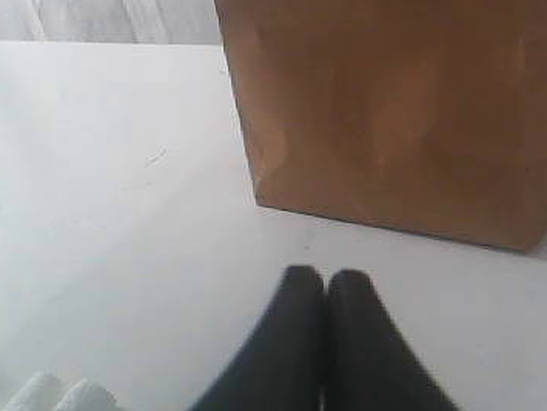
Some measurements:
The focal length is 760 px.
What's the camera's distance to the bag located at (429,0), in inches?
16.2 inches
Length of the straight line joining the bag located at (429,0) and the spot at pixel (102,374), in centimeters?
28.7 centimeters
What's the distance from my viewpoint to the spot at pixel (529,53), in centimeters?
40.2 centimeters
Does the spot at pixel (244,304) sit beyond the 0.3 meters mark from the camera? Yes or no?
Yes
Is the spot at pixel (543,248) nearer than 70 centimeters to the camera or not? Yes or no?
Yes
